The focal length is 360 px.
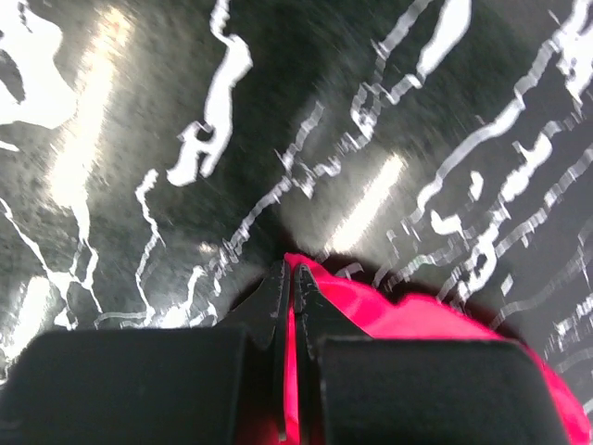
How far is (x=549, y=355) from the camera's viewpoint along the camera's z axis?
0.757 feet

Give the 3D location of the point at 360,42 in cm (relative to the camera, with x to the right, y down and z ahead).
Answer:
(2.0, -5.9, 11.6)

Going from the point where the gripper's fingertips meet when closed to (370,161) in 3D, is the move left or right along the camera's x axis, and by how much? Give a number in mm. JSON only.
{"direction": "right", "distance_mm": 29}

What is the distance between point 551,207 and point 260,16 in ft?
0.50

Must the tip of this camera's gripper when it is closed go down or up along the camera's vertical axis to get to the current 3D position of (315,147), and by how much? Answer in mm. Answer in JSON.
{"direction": "up", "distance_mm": 47}

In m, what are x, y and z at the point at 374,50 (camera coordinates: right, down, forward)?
(0.025, -0.058, 0.118)

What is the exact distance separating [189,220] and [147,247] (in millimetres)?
20

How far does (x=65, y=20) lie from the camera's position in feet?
0.32

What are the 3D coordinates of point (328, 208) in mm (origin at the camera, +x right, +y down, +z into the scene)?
(12, -7, 144)

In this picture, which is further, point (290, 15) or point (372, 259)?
point (372, 259)

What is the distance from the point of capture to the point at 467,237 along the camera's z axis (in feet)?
0.55

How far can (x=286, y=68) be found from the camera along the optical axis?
0.12 meters

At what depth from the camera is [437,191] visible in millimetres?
150

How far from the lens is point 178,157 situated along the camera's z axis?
0.12m

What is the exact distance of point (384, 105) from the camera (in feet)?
0.42

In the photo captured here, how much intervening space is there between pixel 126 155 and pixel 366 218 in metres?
0.09

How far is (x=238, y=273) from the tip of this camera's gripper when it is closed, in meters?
0.02

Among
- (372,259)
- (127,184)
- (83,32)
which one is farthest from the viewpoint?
(372,259)

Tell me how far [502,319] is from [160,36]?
0.21 metres

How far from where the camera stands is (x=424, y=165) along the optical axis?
0.14 m

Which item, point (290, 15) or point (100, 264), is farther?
point (100, 264)

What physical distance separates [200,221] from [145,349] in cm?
10.7

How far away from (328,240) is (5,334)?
0.447 feet

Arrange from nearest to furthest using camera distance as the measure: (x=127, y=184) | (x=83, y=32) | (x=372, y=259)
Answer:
(x=83, y=32) < (x=127, y=184) < (x=372, y=259)

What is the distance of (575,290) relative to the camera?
7.96 inches

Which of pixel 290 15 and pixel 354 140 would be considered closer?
pixel 290 15

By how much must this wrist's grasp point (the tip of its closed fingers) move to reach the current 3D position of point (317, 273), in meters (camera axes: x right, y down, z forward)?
(0.010, 0.002, 0.008)
